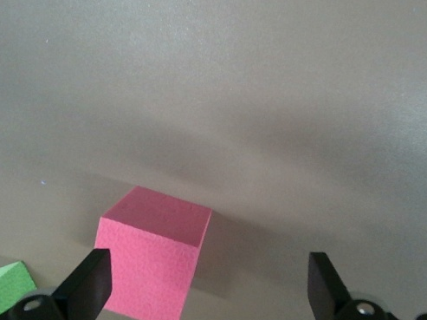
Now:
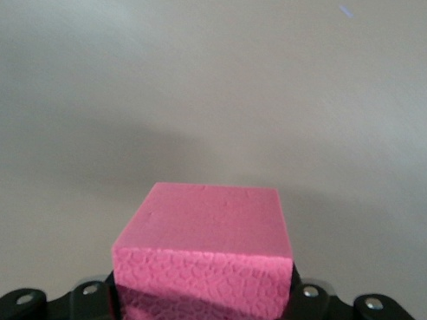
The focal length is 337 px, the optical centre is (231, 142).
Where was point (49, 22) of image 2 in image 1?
[357, 158]
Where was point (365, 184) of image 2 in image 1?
out of view
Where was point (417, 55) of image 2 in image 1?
out of view
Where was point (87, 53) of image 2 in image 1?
[400, 195]
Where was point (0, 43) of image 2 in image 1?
[290, 180]
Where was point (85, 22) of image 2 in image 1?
[402, 161]
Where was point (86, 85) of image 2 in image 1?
[391, 230]
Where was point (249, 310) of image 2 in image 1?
moved
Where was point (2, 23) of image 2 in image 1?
[296, 158]
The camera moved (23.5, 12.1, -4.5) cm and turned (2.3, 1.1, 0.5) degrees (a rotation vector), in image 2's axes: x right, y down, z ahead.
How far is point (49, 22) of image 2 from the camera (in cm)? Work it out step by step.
In image 1: (357, 158)
Lens distortion: small
With the camera's turn undone = (357, 158) rotated by (-2.3, -1.1, -0.5) degrees = (350, 170)
Shift in x = 350 - 49 = 301 px
Pixels from centre = 350 - 231 = 119 px
Depth = (focal length * move right - pixels from centre * move ahead) / shift = (337 * 23.5 - 119 * (-4.5)) / 301 = (7919.5 - (-535.5)) / 301 = 8455 / 301 = 28.1 cm
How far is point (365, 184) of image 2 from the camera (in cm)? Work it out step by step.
In image 1: out of view, so can't triangulate
Depth ≈ 28.4 cm
